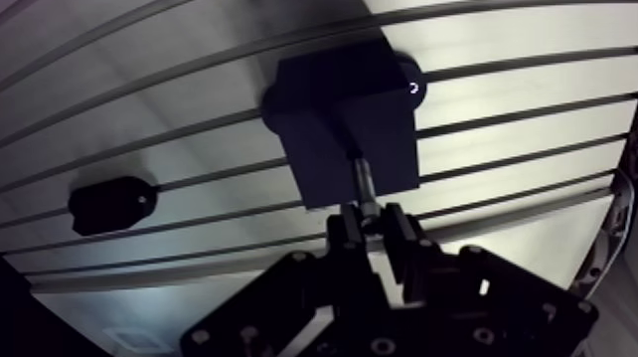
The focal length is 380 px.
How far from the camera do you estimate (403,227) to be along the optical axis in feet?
0.501

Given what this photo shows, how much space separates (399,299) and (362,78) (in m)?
0.326

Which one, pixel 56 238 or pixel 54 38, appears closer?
pixel 54 38

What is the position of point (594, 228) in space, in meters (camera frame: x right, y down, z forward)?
(0.342, 0.060, 0.379)

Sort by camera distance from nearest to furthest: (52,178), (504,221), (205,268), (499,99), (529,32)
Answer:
(529,32), (499,99), (52,178), (504,221), (205,268)

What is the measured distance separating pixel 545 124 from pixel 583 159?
0.081 meters

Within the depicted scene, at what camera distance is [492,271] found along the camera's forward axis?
0.393 ft

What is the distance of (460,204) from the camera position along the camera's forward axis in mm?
352

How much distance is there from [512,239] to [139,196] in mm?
383

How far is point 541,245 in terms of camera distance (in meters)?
0.393

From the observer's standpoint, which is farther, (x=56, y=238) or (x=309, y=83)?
(x=56, y=238)

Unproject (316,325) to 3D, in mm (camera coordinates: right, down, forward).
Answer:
(-2, 192, 472)

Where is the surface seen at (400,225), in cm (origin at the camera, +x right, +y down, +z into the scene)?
(3.4, 1.9, 15.4)

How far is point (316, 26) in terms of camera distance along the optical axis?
0.235m

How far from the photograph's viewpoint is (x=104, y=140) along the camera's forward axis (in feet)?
0.925

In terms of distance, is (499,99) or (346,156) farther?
(499,99)

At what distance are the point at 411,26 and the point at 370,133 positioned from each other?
0.287 ft

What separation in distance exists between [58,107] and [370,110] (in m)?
0.248

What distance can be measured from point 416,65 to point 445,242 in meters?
0.199

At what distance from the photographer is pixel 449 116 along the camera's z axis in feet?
0.933

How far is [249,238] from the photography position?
1.223 ft

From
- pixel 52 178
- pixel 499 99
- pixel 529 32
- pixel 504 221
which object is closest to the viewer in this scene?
pixel 529 32

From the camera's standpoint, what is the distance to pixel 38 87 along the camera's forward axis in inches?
9.43
